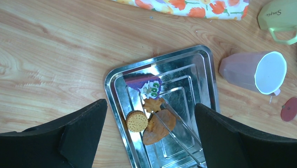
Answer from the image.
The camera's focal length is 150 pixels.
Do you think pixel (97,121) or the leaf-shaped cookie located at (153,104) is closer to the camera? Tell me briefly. Pixel (97,121).
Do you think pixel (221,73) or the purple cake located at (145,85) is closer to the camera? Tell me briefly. The purple cake located at (145,85).
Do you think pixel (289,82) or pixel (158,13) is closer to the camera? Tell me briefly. Pixel (158,13).
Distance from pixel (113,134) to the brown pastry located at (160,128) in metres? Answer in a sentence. They're about 0.108 m apart.
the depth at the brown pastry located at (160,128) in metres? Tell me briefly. About 0.342 m from the camera.
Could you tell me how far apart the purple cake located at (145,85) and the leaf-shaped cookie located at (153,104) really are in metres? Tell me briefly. roughly 0.064 m
